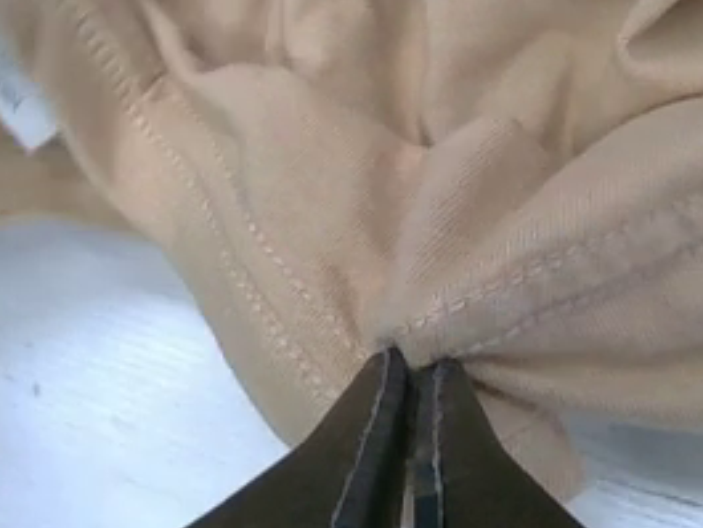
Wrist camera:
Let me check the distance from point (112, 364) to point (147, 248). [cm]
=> 3.3 cm
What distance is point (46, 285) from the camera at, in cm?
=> 28.7 cm
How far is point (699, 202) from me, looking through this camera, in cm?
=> 14.7 cm
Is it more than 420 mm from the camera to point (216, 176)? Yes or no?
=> No
